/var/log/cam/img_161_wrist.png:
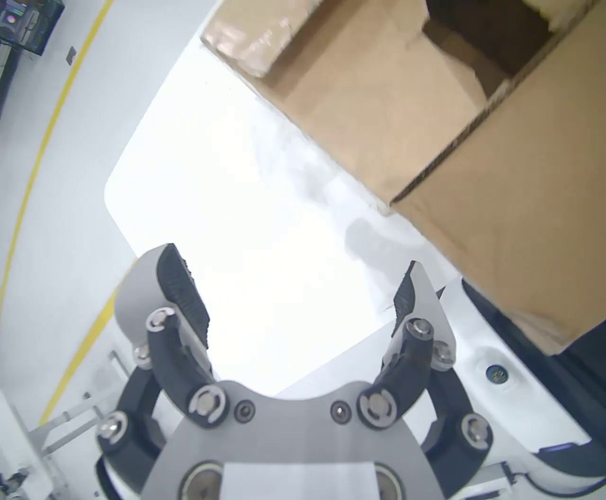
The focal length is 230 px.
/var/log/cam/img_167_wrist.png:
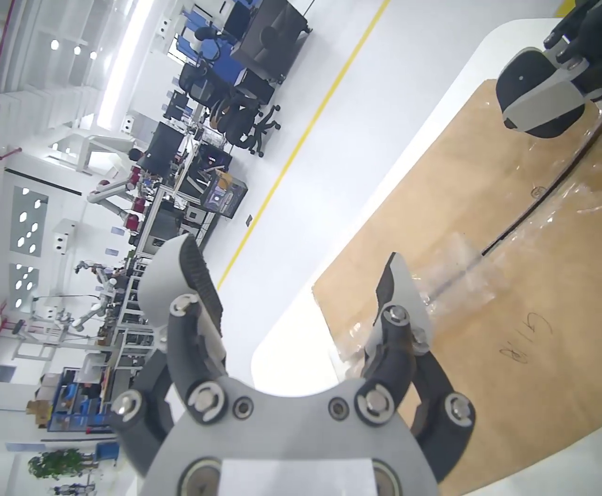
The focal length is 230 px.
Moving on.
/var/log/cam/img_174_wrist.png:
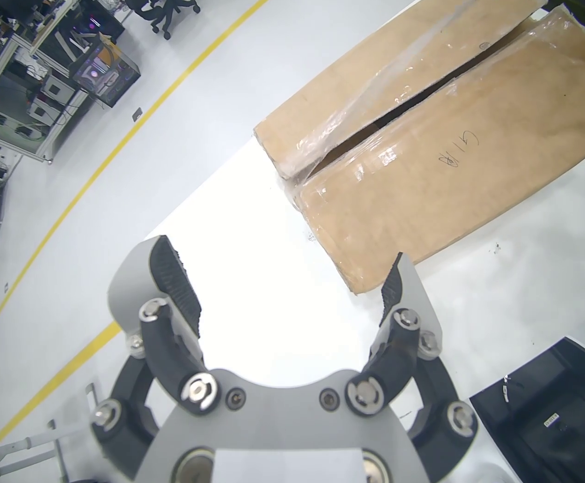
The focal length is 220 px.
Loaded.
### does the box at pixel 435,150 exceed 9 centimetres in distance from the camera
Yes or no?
Yes.

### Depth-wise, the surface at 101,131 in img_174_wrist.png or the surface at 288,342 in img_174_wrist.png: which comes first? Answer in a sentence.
Between the surface at 101,131 in img_174_wrist.png and the surface at 288,342 in img_174_wrist.png, the one that comes first in depth is the surface at 288,342 in img_174_wrist.png.

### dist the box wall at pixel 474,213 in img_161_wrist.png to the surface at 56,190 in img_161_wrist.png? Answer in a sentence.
The surface at 56,190 in img_161_wrist.png lies at a distance from the box wall at pixel 474,213 in img_161_wrist.png of about 250.1 centimetres.

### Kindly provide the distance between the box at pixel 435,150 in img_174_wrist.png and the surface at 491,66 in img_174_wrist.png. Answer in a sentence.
Going straight from the box at pixel 435,150 in img_174_wrist.png to the surface at 491,66 in img_174_wrist.png covers 10.3 centimetres.

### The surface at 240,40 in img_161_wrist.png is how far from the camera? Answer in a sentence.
The surface at 240,40 in img_161_wrist.png is at a depth of 17.6 centimetres.

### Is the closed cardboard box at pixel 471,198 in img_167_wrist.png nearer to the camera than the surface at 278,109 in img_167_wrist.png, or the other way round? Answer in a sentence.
Looking at the surface at 278,109 in img_167_wrist.png and the closed cardboard box at pixel 471,198 in img_167_wrist.png, what sits nearer the lens is the closed cardboard box at pixel 471,198 in img_167_wrist.png.

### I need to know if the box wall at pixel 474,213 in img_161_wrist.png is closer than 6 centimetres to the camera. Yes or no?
No.

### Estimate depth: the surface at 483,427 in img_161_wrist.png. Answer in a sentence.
The surface at 483,427 in img_161_wrist.png lies at roughly 6.0 centimetres from the camera.

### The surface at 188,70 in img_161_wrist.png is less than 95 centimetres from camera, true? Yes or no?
Yes.

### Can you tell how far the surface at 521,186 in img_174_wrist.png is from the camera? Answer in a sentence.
The image puts the surface at 521,186 in img_174_wrist.png at a depth of 17.7 centimetres.

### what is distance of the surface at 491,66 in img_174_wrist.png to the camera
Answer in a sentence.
The camera's distance to the surface at 491,66 in img_174_wrist.png comes out to 19.4 centimetres.

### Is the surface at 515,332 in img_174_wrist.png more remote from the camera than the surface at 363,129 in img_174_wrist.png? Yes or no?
Yes.

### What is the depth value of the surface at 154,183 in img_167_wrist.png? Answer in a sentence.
The camera depth at the surface at 154,183 in img_167_wrist.png is 309.4 centimetres.

